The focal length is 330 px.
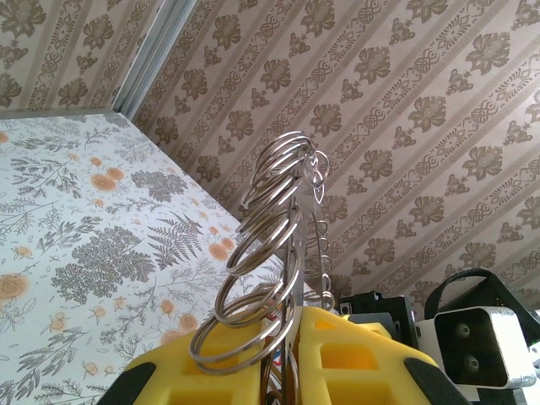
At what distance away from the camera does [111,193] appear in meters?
0.564

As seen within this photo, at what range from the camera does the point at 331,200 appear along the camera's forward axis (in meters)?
0.735

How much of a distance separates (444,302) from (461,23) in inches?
20.84

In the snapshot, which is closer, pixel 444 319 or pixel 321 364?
pixel 321 364

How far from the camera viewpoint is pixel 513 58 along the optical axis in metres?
0.568

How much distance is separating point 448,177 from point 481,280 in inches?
16.50

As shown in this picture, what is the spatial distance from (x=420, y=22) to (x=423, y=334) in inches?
22.87

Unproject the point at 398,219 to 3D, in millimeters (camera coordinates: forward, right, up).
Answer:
(703, 270, -36)

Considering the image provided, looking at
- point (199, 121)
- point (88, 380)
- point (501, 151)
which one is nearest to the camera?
point (88, 380)

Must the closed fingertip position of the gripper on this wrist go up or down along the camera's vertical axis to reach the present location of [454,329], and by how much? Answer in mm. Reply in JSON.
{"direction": "down", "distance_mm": 45}

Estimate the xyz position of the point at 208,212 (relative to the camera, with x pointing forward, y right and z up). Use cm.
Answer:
(70.9, -13.8, -2.0)

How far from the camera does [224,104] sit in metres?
0.746

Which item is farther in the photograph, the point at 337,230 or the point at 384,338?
the point at 337,230

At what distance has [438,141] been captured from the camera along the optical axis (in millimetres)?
638

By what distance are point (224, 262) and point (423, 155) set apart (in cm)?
44.5

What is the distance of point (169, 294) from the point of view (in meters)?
0.492

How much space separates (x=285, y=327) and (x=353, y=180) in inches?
26.03

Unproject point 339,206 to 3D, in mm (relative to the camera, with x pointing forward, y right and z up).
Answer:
(733, 149, -7)

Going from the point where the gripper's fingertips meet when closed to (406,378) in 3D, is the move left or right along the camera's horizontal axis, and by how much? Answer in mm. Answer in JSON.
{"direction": "right", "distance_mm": 22}

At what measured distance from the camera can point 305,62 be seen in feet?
2.196

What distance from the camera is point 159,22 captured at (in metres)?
0.704

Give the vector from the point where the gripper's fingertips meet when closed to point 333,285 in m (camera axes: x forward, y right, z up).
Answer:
(0.698, 0.145, -0.165)

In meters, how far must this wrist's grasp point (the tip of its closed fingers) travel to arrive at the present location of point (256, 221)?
0.031

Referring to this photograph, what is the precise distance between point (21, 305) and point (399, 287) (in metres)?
0.690

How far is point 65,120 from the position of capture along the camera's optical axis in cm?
62.5

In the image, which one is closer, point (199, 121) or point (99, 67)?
point (99, 67)

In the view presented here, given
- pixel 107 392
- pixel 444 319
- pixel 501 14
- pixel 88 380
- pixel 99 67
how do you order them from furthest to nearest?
pixel 99 67 → pixel 501 14 → pixel 88 380 → pixel 444 319 → pixel 107 392
